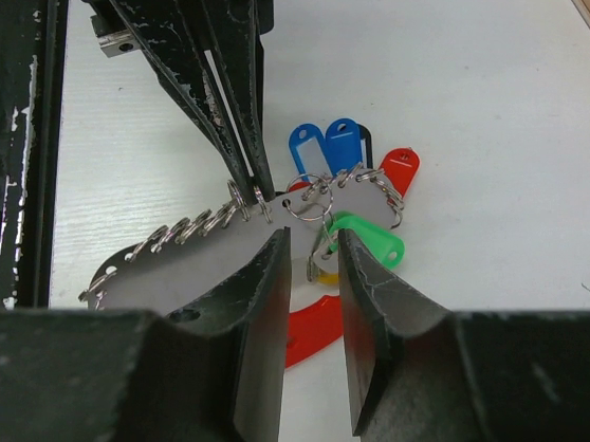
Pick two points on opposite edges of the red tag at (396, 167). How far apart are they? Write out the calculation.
Real size ≈ 2.1 cm
Edges: (383, 160), (414, 176)
Size in pixels = √((414 − 383)² + (176 − 160)²) = 35 px
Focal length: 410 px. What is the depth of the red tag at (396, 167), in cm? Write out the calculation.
Depth = focal length × real size ÷ size in pixels = 410 × 2.1 ÷ 35 = 24.6 cm
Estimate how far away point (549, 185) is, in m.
0.274
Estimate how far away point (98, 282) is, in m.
0.159
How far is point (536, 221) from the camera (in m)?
0.263
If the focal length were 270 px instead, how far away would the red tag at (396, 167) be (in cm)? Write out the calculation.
Depth = focal length × real size ÷ size in pixels = 270 × 2.1 ÷ 35 = 16.2 cm
